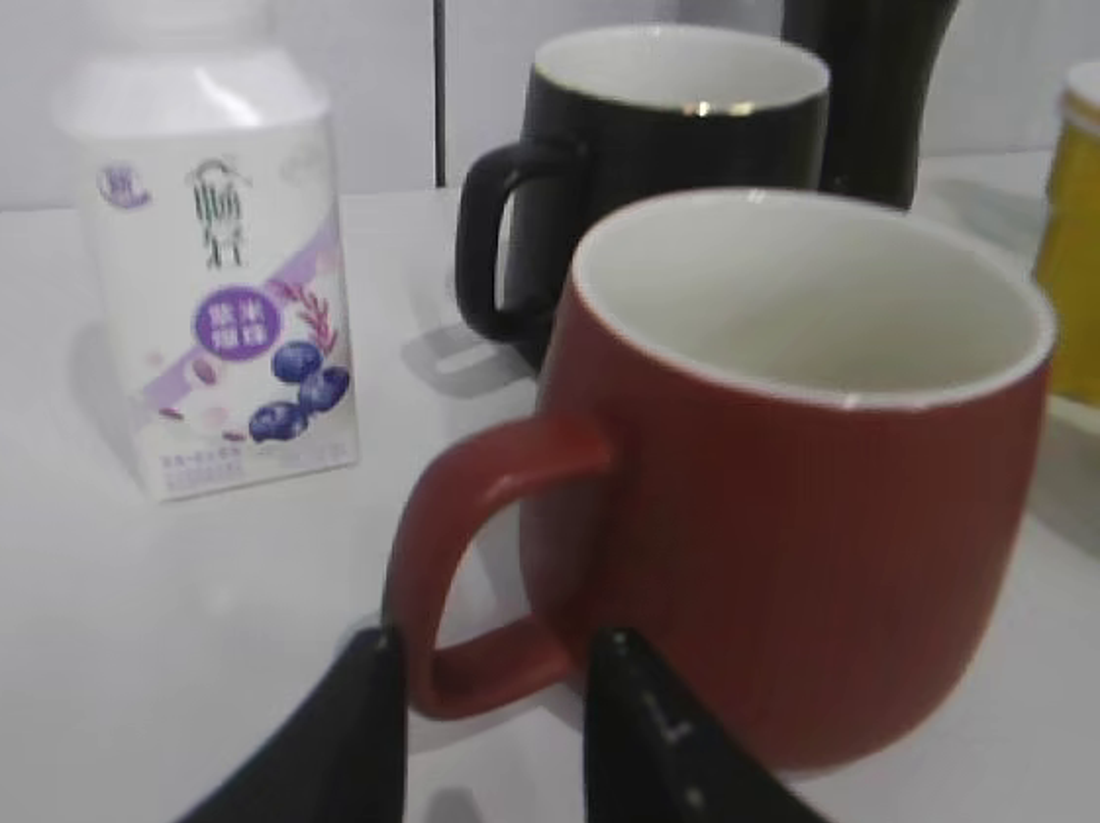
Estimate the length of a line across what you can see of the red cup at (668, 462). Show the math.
Actual size ≈ 8.7 cm
Endpoints: (475, 434), (1021, 515)
Apparent size = √((1021 - 475)² + (515 - 434)²) = 552 px
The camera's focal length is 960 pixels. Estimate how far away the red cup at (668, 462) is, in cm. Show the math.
Depth = focal length · actual size / apparent size = 960 · 8.7 / 552 = 15.1 cm
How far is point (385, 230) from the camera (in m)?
0.379
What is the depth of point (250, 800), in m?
0.078
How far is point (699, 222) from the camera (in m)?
0.195
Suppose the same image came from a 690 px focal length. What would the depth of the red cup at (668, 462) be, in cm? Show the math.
Depth = focal length · actual size / apparent size = 690 · 8.7 / 552 = 10.9 cm
